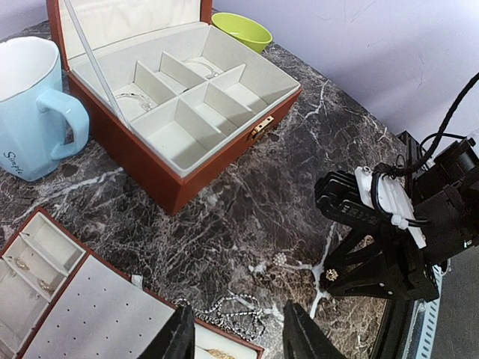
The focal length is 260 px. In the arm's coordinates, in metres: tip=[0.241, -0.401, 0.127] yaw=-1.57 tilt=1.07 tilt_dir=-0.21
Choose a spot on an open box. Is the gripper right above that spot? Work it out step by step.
Open box: at (224, 142)
Going straight down, the gripper lands at: (187, 326)
Gap right in the picture ≈ 0.008 m
Gap up in the picture ≈ 0.140 m
Picture right, in the arm's axes = (cos(yaw), sin(yaw)) = (cos(-1.57), sin(-1.57)) = (0.001, -1.000)
Picture up, in the arm's axes = (-sin(yaw), cos(yaw)) = (1.000, 0.001)
Move = gap right * picture right + gap up * picture up = 0.008 * (0.001, -1.000) + 0.140 * (1.000, 0.001) = (0.140, -0.008) m
Goal = tip + move = (0.241, -0.401) + (0.140, -0.008) = (0.381, -0.409) m
Distance to move = sqrt(0.140^2 + (-0.008)^2) = 0.140 m
Lined up (within 0.02 m)? 0.140 >= 0.02, so no
